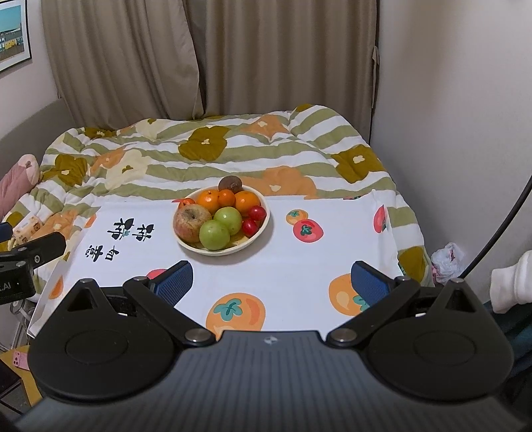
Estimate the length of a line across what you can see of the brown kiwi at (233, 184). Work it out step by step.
Real size ≈ 5.0 cm
Opposite edges: (219, 181), (242, 186)
Apparent size = √((242 − 219)² + (186 − 181)²) = 24 px
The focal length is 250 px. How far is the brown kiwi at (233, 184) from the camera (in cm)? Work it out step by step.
Depth = focal length × real size / apparent size = 250 × 5.0 / 24 = 52.1 cm
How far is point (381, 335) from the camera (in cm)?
5.3
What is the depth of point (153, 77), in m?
1.25
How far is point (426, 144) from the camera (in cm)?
87.5
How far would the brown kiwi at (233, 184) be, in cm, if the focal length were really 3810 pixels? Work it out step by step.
Depth = focal length × real size / apparent size = 3810 × 5.0 / 24 = 793.8 cm
